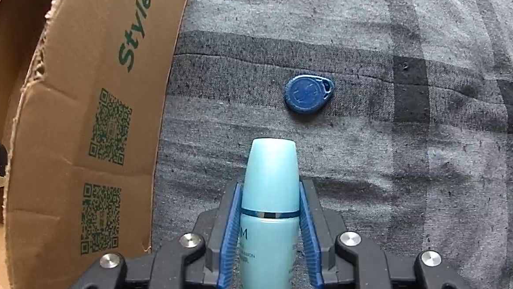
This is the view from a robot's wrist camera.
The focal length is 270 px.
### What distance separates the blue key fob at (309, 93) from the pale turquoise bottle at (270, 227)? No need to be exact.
around 10 cm

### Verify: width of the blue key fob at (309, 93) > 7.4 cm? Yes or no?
no

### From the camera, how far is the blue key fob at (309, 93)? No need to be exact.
around 18 cm

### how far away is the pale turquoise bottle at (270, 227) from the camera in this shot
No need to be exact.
around 10 cm

